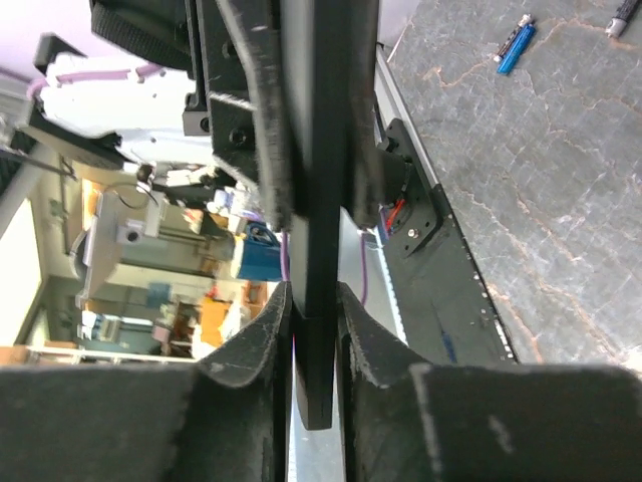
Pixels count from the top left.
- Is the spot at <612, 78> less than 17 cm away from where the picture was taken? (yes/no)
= No
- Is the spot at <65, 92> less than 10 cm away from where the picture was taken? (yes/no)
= No
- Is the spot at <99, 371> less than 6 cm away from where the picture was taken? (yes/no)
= Yes
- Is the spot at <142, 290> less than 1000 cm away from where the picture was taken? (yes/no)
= Yes
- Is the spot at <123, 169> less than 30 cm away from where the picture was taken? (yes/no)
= No
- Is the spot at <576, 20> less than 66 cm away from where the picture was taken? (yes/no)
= Yes
